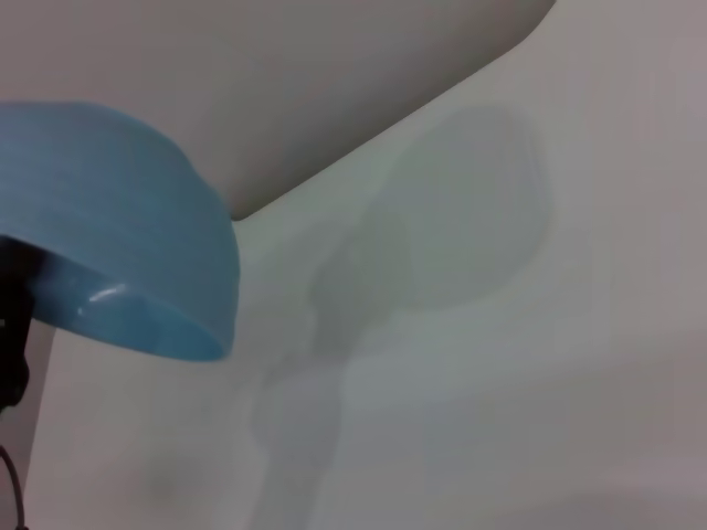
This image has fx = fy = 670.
**Question:** Determine whether the point at (335,162) is located at a distance greater than 33 cm from the camera. (Y/N)
**Answer:** Y

**Question:** which one is more distant the point at (371,113) or the point at (414,34)
**Answer:** the point at (371,113)

**Question:** 60 cm — is the point at (464,459) closer than that to the camera? (Y/N)
**Answer:** Y

**Question:** What's the distance between the point at (344,269) and the point at (682,505)?
**Answer:** 27.3 cm

**Question:** Depth to the point at (528,287), please.
**Answer:** 36.4 cm

**Question:** Range to the point at (344,269)?
**Answer:** 48.8 cm

**Question:** What is the depth value of the point at (682,505)?
**Answer:** 27.7 cm

